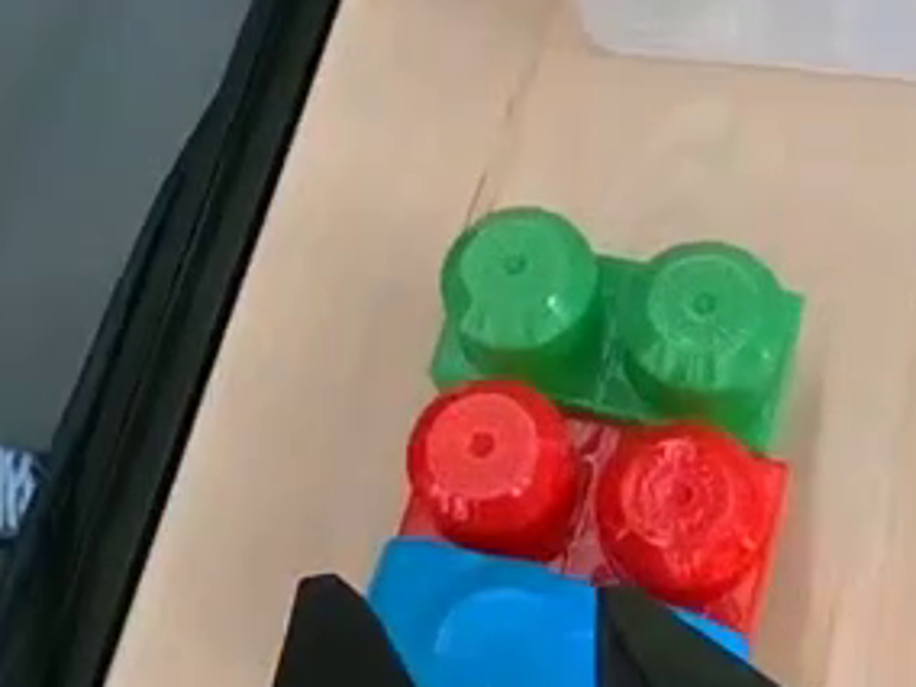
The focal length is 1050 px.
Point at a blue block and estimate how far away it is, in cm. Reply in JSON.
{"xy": [485, 617], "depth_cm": 14.3}
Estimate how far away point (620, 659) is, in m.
0.092
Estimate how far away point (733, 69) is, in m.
0.223
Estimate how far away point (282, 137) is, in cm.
23.4
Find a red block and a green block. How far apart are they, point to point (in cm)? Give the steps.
Red block: at (630, 504), depth: about 15.4 cm
Green block: at (653, 343), depth: about 16.3 cm
Difference in the image plane: about 2.5 cm
Depth difference = 16.3 - 15.4 = 0.9 cm
Total distance = sqrt(difference in the image plane^2 + depth difference^2) = sqrt(2.5^2 + 0.9^2) = 2.7 cm
